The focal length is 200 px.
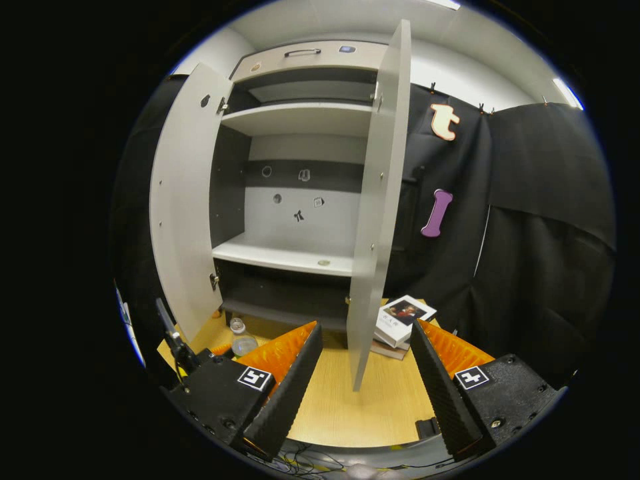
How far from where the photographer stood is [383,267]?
0.23m

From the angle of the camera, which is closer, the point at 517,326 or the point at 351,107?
the point at 351,107

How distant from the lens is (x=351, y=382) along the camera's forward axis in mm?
418

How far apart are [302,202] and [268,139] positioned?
1.102ft

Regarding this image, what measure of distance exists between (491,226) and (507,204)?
0.20m

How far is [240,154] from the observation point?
658 millimetres

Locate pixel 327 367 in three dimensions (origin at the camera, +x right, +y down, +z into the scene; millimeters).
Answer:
(0, 424, 483)

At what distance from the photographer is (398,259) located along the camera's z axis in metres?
1.03

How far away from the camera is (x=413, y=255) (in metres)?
1.01

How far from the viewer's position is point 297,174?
0.70 meters

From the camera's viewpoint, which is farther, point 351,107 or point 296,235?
point 296,235

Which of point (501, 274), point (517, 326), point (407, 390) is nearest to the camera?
point (407, 390)

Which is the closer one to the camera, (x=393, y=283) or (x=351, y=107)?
(x=351, y=107)

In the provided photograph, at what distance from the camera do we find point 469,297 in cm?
94.6

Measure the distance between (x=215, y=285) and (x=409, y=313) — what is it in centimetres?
67.8

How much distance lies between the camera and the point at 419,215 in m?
0.95

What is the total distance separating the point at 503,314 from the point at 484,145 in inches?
45.17

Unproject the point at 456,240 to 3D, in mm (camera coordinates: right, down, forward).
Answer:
(752, -12, 942)

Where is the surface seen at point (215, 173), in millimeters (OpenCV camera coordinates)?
(-361, -252, 555)

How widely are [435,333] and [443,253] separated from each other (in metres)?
1.06

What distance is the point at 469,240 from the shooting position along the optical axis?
3.019ft

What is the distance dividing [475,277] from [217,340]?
1.39 metres

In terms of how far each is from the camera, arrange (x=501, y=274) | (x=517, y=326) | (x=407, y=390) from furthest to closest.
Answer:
1. (x=501, y=274)
2. (x=517, y=326)
3. (x=407, y=390)
